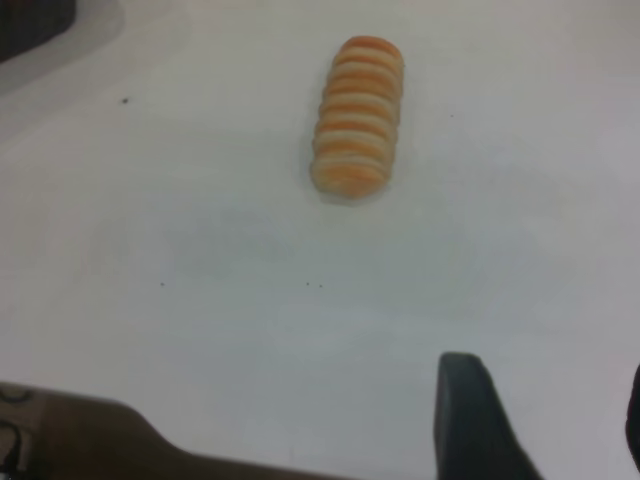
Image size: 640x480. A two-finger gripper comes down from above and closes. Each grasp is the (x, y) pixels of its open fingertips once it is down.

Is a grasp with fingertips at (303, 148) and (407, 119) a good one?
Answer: Yes

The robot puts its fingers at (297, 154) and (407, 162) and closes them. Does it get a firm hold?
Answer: Yes

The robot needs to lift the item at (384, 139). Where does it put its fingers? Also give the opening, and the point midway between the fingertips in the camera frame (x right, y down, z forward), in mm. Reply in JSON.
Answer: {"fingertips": [[307, 116], [409, 131]], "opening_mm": 85, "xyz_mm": [36, -99, 498]}

